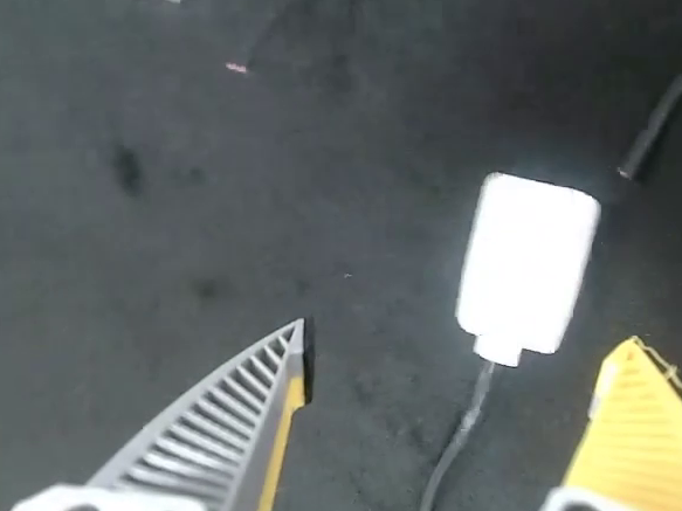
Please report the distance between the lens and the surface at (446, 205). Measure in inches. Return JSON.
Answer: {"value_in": 7.5}
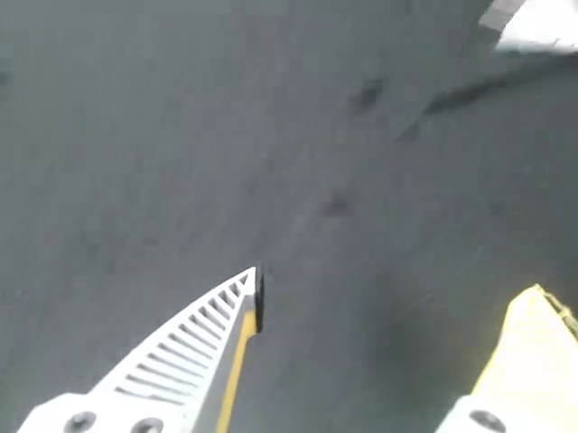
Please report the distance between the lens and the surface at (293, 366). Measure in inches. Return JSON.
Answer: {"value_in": 7.1}
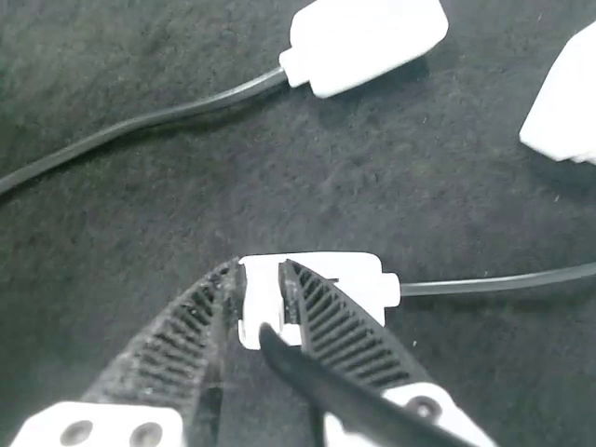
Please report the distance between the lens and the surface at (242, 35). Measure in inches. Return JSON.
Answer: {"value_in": 6.4}
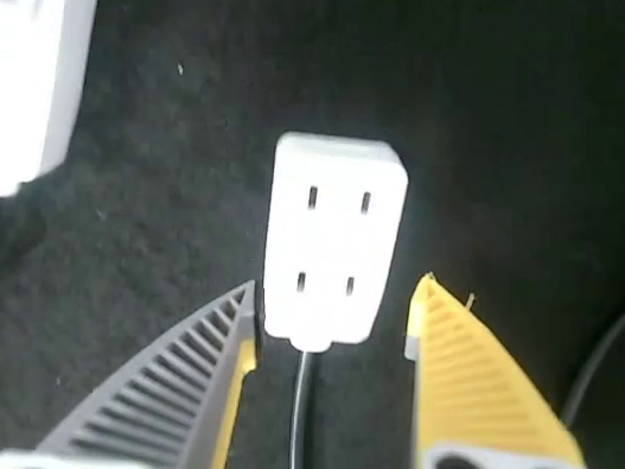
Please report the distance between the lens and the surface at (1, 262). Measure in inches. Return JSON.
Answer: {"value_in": 5.9}
